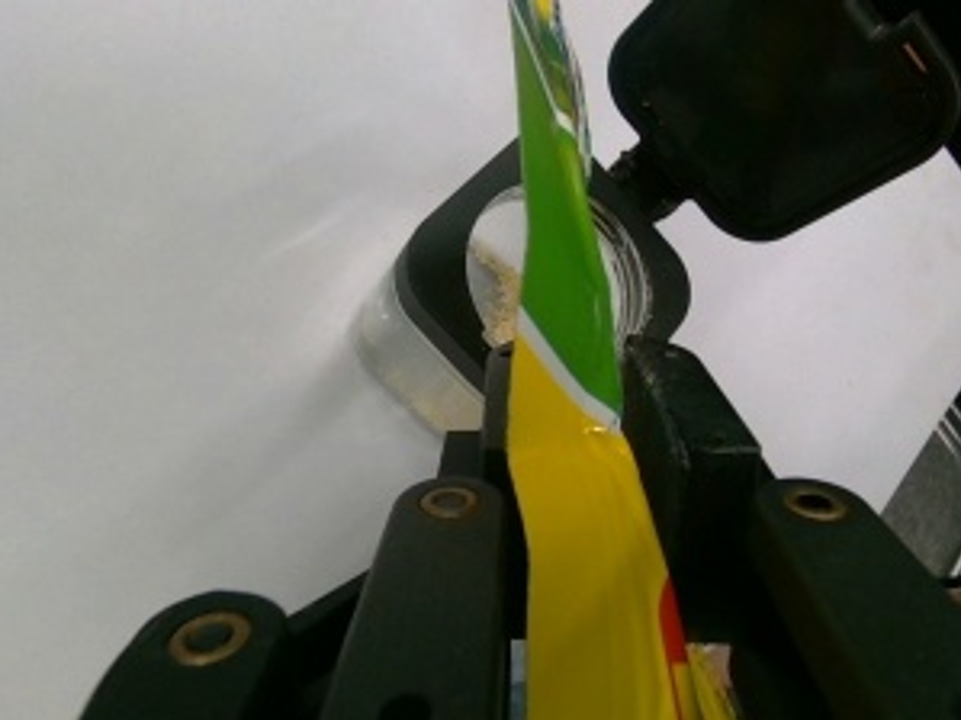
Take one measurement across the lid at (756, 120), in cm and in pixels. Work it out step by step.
Real span ≈ 8.3 cm
Opposite edges: (628, 120), (952, 120)
Span in pixels = 952 - 628 = 324 px
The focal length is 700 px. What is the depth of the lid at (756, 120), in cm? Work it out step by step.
Distance = focal length * real span / span in pixels = 700 * 8.3 / 324 = 17.9 cm
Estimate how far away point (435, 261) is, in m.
0.183
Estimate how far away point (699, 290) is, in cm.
32.2
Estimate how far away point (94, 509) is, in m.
0.213
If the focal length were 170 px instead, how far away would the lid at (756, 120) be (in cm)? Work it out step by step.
Distance = focal length * real span / span in pixels = 170 * 8.3 / 324 = 4.4 cm
